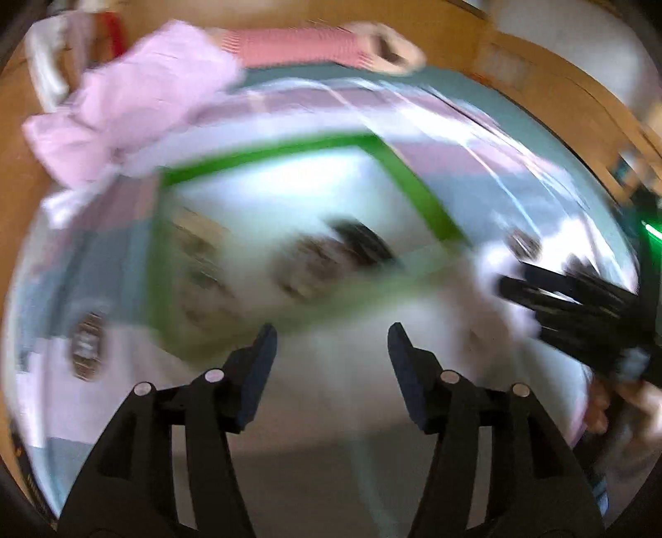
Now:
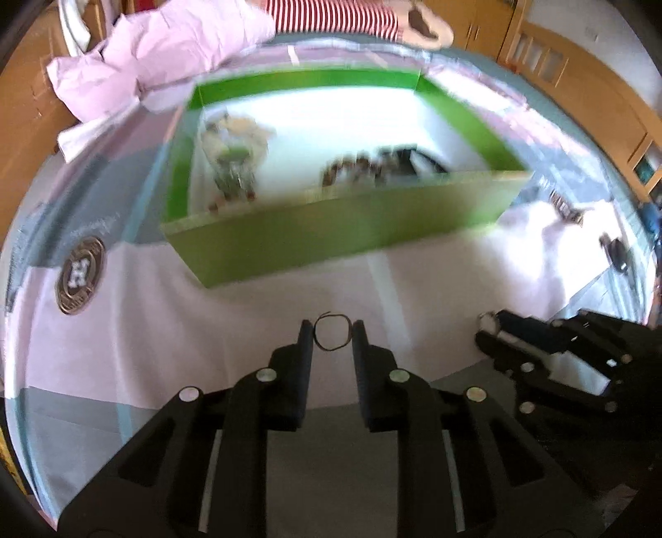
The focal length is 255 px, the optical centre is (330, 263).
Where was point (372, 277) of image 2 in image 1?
[321, 353]
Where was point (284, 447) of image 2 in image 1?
[264, 478]
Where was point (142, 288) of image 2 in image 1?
[145, 365]
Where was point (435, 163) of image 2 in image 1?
[381, 243]
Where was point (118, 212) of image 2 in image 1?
[112, 292]
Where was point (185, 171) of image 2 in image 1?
[165, 276]
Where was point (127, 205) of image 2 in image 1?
[119, 286]
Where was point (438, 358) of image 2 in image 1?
[377, 413]
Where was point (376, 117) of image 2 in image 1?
[332, 183]
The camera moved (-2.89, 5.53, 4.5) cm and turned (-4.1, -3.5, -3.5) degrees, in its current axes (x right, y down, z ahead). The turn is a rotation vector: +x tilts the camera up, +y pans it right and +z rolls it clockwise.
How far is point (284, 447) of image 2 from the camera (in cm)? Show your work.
Match in image 1: (264, 478)
Lens distortion: too large to triangulate
Depth by eye ≈ 12.1 cm
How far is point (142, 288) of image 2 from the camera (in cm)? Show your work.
Match in image 1: (145, 365)
Lens distortion: too large to triangulate
Depth by eye ≈ 15.8 cm
